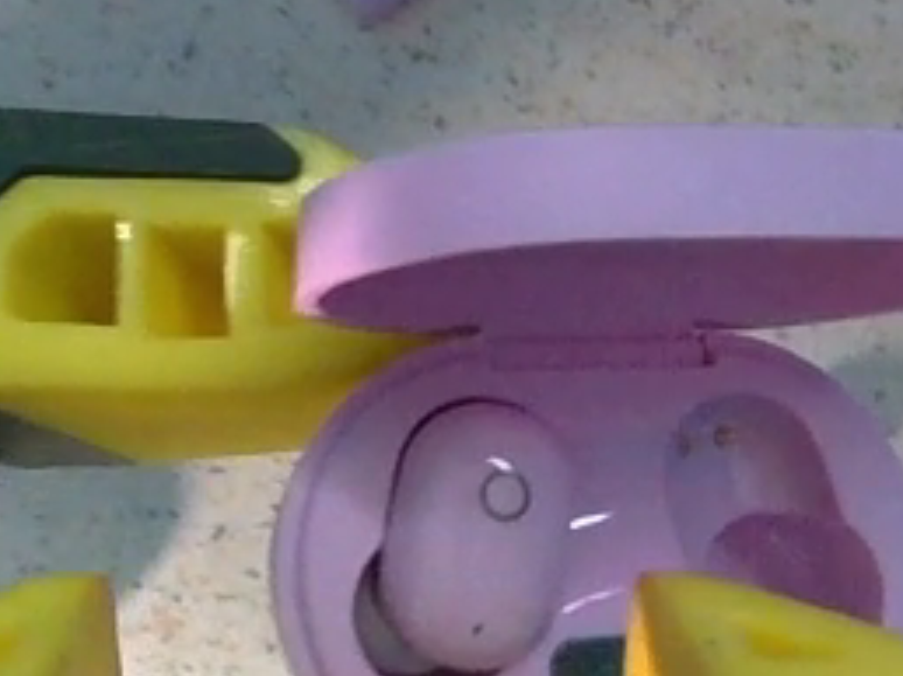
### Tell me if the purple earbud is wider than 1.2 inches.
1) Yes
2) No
2

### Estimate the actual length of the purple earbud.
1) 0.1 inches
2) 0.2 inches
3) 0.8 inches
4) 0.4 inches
3

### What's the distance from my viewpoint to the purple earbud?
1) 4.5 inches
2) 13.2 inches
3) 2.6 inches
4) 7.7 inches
1

